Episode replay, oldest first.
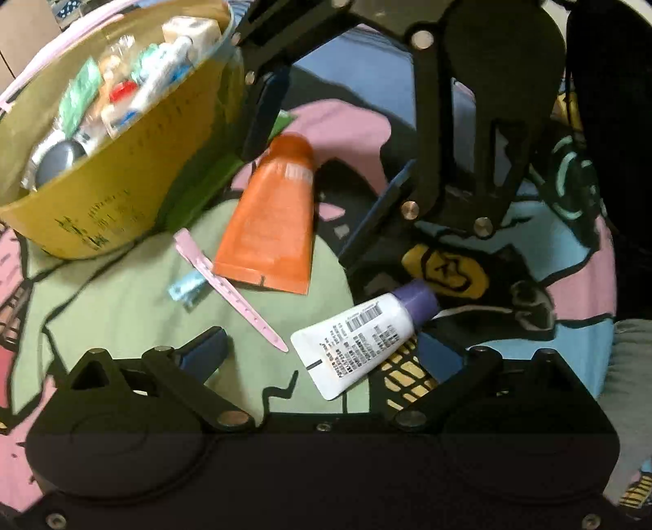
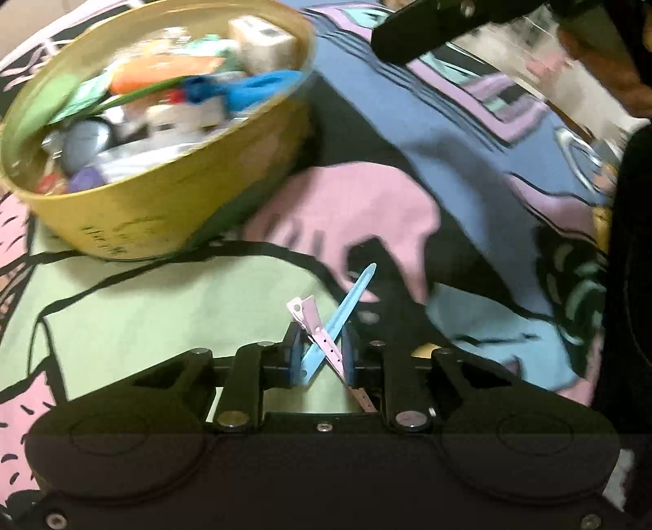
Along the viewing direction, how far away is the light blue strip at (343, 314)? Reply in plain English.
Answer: The range from the camera to the light blue strip at (343, 314) is 162 mm.
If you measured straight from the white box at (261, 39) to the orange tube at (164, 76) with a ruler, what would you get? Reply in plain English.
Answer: The orange tube at (164, 76) lies at a distance from the white box at (261, 39) of about 86 mm.
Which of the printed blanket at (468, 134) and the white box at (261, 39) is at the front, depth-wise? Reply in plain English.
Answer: The nearer to the camera, of the printed blanket at (468, 134) and the white box at (261, 39), is the white box.
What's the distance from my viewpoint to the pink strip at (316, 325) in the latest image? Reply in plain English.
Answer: The distance from the camera to the pink strip at (316, 325) in the latest image comes out to 145 mm.
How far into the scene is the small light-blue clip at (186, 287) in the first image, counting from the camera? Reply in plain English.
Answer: The distance from the camera to the small light-blue clip at (186, 287) in the first image comes out to 153 mm.
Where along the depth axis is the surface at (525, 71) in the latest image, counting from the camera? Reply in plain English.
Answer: The range from the camera to the surface at (525, 71) in the latest image is 1036 mm.
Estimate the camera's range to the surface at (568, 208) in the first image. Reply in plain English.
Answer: Looking through the camera, the surface at (568, 208) in the first image is about 166 mm away.
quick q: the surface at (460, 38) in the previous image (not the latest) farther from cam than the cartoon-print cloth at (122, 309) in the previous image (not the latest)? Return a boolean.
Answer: False
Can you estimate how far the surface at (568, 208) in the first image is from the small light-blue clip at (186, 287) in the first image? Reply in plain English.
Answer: The surface at (568, 208) in the first image lies at a distance from the small light-blue clip at (186, 287) in the first image of about 259 mm.
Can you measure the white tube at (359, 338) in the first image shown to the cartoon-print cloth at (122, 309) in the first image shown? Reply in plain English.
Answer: The white tube at (359, 338) in the first image shown and the cartoon-print cloth at (122, 309) in the first image shown are 140 mm apart.
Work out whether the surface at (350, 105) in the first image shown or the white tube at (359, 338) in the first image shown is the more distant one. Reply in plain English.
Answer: For the surface at (350, 105) in the first image shown versus the white tube at (359, 338) in the first image shown, the deeper object is the surface at (350, 105) in the first image shown.
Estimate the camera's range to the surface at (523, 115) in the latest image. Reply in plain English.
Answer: The z-distance from the camera to the surface at (523, 115) in the latest image is 282 mm.
